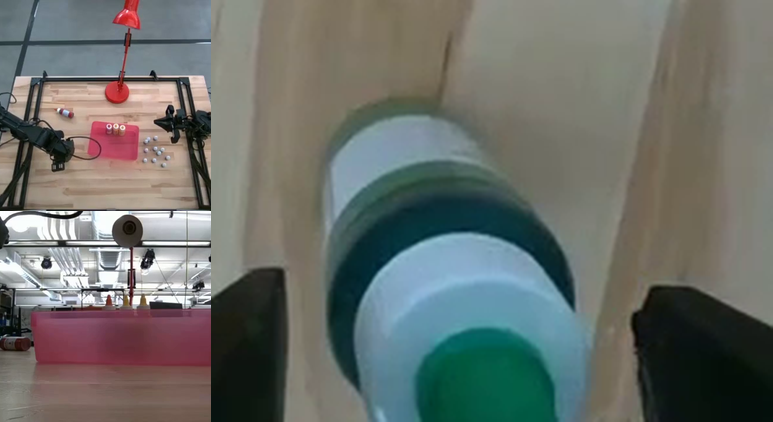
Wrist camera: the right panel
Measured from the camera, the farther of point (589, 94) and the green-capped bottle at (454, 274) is point (589, 94).
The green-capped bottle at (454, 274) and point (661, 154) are 11.1cm apart.
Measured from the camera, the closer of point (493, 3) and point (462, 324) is point (462, 324).
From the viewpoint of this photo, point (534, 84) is 18.7cm away.
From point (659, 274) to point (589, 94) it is 4.8cm.
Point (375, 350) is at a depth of 9.8cm.
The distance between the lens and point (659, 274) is 20.8cm.
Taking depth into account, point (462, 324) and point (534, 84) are 10.1cm apart.
